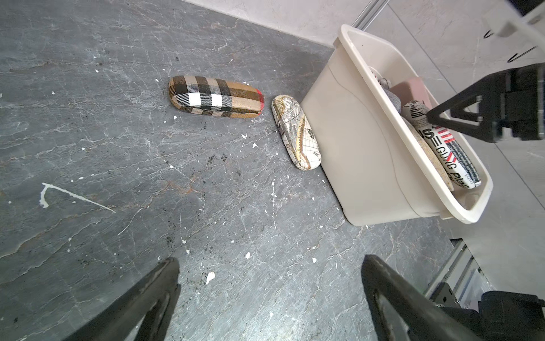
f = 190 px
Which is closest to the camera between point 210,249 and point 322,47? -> point 210,249
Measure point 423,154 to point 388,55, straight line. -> about 28.7 centimetres
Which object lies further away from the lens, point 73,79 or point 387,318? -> point 73,79
